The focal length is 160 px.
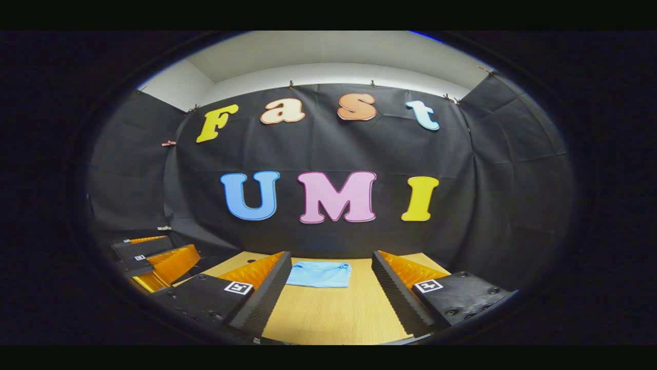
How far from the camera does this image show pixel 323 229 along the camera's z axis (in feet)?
2.538

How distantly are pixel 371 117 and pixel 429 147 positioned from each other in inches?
14.24

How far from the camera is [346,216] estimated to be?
0.750m

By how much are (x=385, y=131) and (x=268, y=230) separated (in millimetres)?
847

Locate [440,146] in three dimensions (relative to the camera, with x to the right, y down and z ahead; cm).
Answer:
(62.7, -32.7, 64.4)

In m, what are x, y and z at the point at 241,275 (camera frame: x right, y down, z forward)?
(-0.065, 0.066, 0.086)

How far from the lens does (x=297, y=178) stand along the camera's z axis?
72.5 centimetres

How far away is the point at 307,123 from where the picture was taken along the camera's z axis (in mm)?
667

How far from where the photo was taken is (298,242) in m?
0.797

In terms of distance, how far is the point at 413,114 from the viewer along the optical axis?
62.2cm

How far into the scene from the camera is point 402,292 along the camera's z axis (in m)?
0.068

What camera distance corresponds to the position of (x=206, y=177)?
65.4cm

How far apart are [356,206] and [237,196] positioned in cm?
63.7

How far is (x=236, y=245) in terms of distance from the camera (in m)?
0.824

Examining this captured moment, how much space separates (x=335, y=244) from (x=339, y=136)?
614mm

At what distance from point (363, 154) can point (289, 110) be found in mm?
468

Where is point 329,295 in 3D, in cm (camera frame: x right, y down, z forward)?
(0.2, 44.5, 50.0)

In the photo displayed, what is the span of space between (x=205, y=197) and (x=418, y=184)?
1.192 metres
